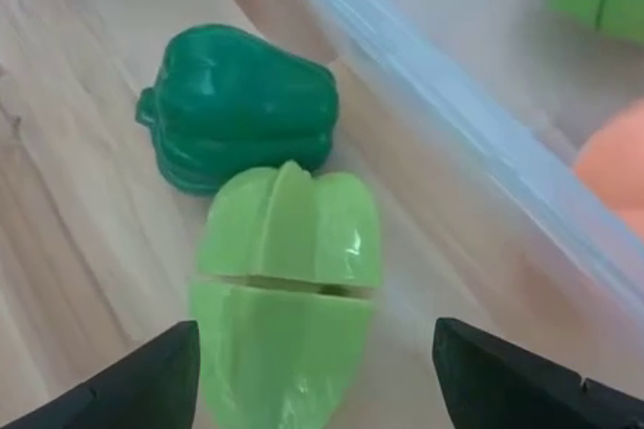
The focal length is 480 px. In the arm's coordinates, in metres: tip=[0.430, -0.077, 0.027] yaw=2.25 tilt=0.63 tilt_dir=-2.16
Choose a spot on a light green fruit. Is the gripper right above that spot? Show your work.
Light green fruit: at (286, 319)
Spot straight below the gripper: (322, 336)
Error right in the image ~ -0.008 m
Error up in the image ~ 0.004 m
Image right, in the arm's axes = (cos(yaw), sin(yaw)) = (cos(2.25), sin(2.25)) = (-0.628, 0.778)
Image up, in the arm's axes = (-sin(yaw), cos(yaw)) = (-0.778, -0.628)
Move = error right * image right + error up * image up = -0.008 * (-0.628, 0.778) + 0.004 * (-0.778, -0.628) = (0.002, -0.009) m
Target = tip + move = (0.430, -0.077) + (0.002, -0.009) = (0.432, -0.086) m
Length of the move = sqrt(0.002**2 + (-0.009)**2) = 0.009 m
Lined up (within 0.02 m)? 0.009 < 0.02, so yes
